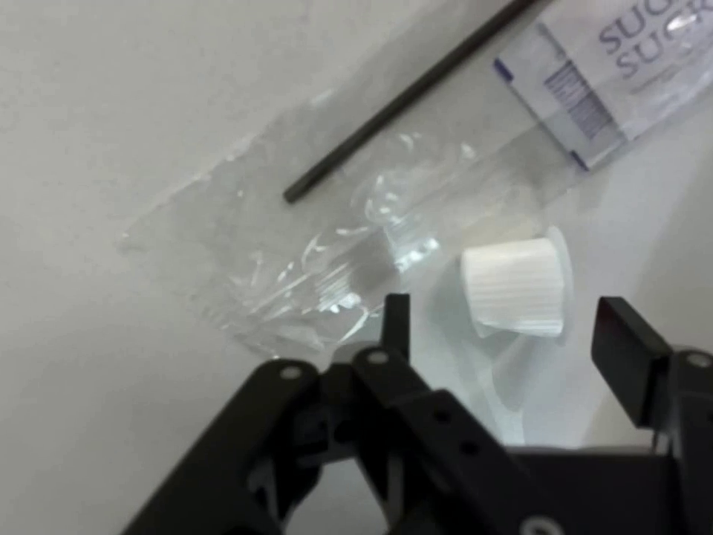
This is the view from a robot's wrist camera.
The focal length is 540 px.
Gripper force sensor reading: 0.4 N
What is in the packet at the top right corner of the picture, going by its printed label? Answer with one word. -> Sugar
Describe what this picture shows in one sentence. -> A black robot gripper is over a pale surface holding a small white ribbed cup, a clear plastic wrapper, a thin dark stick and a paper sugar packet.
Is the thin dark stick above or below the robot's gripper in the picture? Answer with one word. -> Above
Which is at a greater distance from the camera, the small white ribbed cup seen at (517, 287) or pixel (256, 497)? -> The small white ribbed cup seen at (517, 287)
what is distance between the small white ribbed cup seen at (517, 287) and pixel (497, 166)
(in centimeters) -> Approx. 3.5 centimetres
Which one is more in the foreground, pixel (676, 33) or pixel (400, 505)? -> Pixel (400, 505)
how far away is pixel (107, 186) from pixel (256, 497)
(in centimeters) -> Approx. 8.9 centimetres
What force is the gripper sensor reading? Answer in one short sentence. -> The gripper force sensor reads 0.4 N.
